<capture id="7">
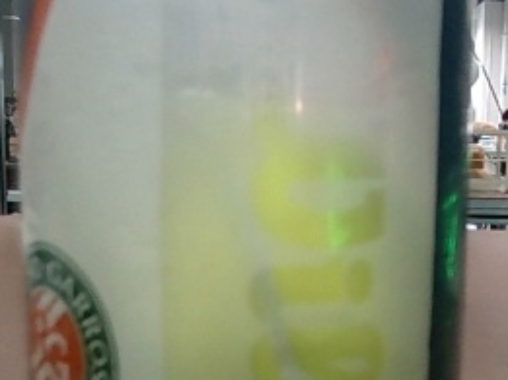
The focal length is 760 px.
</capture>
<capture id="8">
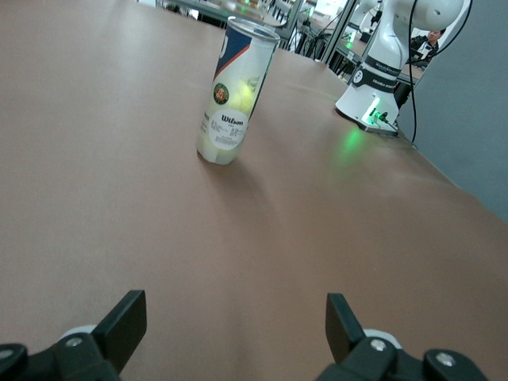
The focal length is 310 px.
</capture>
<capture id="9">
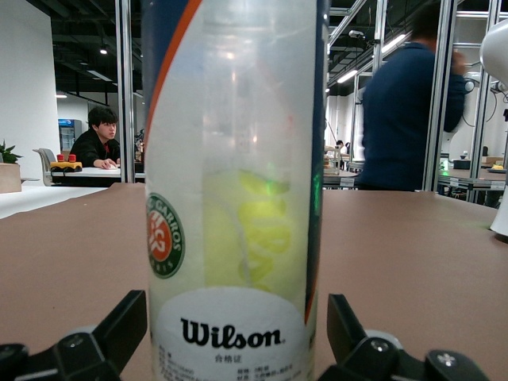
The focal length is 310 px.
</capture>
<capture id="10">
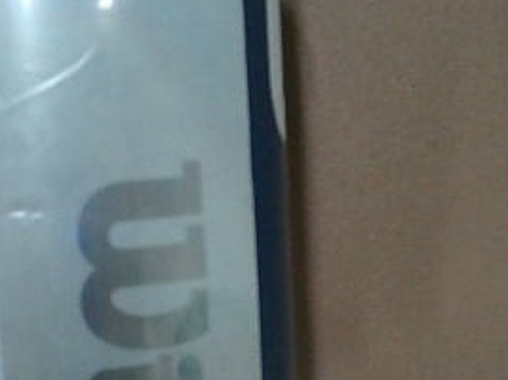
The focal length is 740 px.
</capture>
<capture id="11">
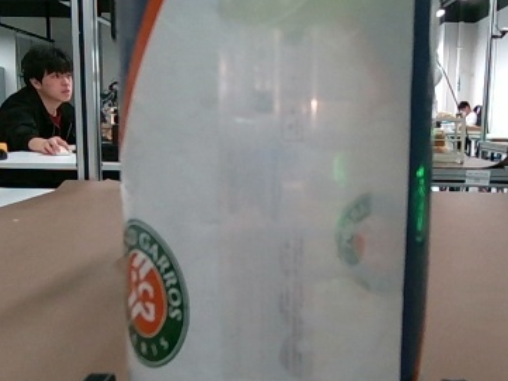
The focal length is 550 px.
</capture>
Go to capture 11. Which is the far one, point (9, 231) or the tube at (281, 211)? Point (9, 231)
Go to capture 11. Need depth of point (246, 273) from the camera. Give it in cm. 10.2 centimetres
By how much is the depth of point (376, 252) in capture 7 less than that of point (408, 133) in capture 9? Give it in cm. 126.0 centimetres
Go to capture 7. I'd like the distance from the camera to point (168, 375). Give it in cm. 9.8 centimetres
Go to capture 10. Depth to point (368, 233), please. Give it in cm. 17.3 centimetres
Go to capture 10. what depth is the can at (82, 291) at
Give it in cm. 9.7 centimetres
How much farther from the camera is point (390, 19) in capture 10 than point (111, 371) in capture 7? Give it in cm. 7.2 centimetres
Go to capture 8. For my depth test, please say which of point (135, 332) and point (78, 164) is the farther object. Point (78, 164)
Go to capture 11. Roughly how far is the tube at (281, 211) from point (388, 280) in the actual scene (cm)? 2.6 centimetres
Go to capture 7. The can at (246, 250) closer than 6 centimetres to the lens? No
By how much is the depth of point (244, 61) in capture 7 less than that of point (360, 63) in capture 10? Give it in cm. 7.9 centimetres
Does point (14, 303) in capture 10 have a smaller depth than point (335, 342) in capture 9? Yes
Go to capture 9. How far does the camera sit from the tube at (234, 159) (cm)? 9.6 centimetres
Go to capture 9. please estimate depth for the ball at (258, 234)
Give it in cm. 10.0 centimetres
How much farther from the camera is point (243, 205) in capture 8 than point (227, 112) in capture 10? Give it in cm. 34.9 centimetres
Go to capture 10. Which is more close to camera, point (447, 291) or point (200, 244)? Point (200, 244)
